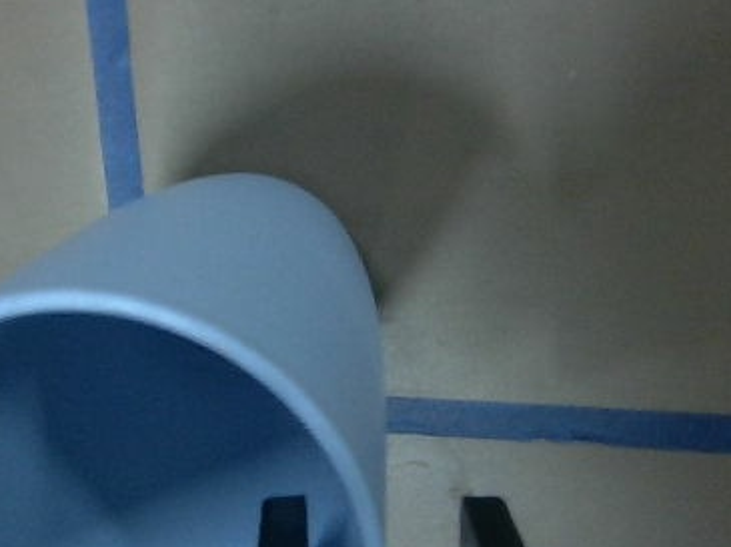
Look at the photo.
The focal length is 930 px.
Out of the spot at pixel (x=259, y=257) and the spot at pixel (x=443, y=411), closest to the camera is the spot at pixel (x=259, y=257).
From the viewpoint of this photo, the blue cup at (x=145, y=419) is 20 centimeters away.
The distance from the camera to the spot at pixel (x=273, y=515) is 15 centimeters.
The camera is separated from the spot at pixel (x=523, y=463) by 23 centimeters.
